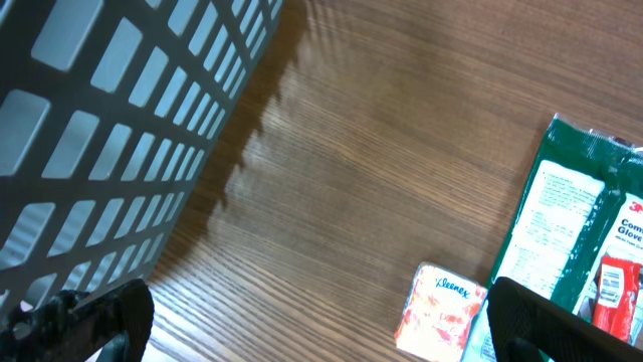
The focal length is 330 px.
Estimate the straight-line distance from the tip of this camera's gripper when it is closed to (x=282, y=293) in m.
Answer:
0.218

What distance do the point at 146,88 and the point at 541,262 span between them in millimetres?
322

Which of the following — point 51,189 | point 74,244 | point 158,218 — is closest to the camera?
point 51,189

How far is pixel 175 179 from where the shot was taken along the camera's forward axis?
0.825 ft

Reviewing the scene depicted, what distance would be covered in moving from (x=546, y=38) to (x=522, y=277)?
0.721 feet

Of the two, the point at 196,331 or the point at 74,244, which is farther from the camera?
the point at 196,331

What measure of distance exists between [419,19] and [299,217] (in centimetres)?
21.9

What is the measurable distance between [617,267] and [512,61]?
0.653 ft

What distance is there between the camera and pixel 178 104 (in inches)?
7.76

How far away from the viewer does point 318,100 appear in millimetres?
308

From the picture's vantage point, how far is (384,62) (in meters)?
0.307

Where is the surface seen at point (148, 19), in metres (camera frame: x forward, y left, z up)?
(0.138, 0.075, 0.069)

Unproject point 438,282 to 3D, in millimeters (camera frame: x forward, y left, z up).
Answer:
(268, -95, -83)

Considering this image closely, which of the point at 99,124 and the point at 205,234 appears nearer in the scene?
the point at 99,124

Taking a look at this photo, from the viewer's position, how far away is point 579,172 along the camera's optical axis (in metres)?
0.281

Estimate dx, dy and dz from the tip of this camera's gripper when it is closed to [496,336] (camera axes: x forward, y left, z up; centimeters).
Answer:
(-1.1, -4.6, -0.7)

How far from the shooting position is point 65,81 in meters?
0.115

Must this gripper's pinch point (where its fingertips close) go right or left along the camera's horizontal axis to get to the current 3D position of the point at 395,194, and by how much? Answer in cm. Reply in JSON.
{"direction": "right", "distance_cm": 6.7}

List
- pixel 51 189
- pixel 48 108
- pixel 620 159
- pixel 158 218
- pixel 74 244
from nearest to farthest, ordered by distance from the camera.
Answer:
pixel 48 108 → pixel 51 189 → pixel 74 244 → pixel 158 218 → pixel 620 159

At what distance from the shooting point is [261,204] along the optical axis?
0.304 meters

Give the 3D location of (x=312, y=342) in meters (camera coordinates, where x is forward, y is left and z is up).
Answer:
(0.295, 0.009, -0.146)

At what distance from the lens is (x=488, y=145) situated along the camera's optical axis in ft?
0.978

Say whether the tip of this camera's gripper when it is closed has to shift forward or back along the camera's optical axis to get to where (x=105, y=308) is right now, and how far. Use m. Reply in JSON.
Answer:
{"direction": "back", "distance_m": 0.019}

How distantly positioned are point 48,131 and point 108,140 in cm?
3.3

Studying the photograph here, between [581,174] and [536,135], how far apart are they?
1.94 inches

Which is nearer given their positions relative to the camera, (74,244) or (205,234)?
(74,244)

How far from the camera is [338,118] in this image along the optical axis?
306 mm
